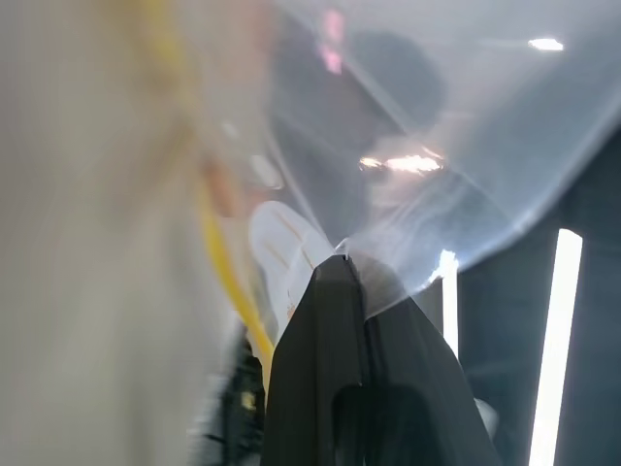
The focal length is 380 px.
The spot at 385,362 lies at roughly 6 centimeters from the camera.
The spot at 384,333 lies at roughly 7 centimeters from the camera.
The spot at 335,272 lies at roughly 8 centimeters from the camera.
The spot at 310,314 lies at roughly 7 centimeters from the camera.
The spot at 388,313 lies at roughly 7 centimeters from the camera.
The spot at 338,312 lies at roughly 7 centimeters from the camera.
